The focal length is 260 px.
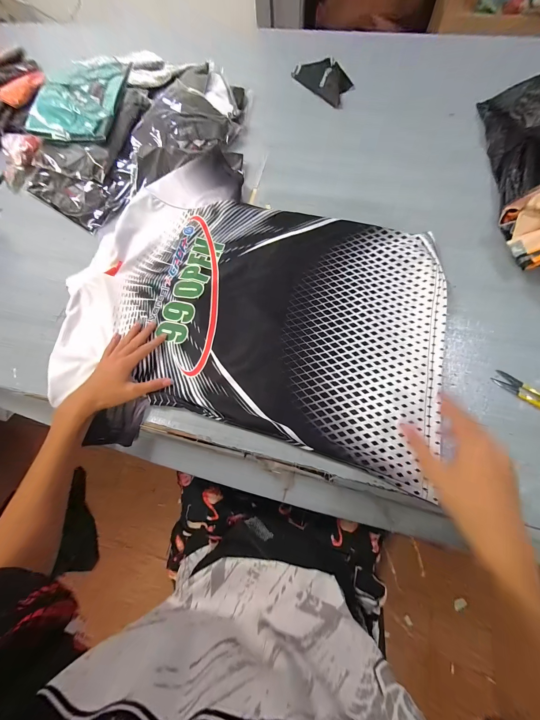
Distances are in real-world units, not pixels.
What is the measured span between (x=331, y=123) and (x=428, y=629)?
1.573m

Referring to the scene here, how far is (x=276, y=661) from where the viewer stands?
0.831ft

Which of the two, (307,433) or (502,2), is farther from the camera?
(502,2)

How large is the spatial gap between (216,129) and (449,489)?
0.860m

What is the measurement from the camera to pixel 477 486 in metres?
0.253

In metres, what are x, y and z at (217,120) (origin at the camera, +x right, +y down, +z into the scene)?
(-0.130, -0.593, 0.633)

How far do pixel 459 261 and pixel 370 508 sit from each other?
486 mm

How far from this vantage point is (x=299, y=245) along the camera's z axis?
516 mm

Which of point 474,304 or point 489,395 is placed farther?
point 474,304

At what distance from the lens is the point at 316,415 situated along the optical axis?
40.4 cm

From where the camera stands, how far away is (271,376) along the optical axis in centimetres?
42.8

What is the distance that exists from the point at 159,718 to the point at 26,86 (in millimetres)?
1332

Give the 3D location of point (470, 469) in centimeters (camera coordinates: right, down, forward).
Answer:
(20.5, 11.1, 26.1)

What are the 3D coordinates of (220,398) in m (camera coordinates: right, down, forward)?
(-0.081, 0.064, 0.422)

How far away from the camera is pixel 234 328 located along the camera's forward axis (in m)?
0.465

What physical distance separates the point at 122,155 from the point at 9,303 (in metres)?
0.484

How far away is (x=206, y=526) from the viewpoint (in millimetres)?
462

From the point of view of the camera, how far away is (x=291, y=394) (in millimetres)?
417

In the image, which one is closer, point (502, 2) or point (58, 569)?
point (58, 569)

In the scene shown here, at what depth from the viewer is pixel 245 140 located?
65.1 centimetres

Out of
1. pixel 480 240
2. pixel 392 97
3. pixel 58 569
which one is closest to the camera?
pixel 480 240

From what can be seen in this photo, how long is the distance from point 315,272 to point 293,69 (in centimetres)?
76.0

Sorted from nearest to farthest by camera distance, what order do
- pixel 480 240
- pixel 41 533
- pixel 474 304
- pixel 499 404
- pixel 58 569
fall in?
pixel 41 533 → pixel 499 404 → pixel 474 304 → pixel 480 240 → pixel 58 569
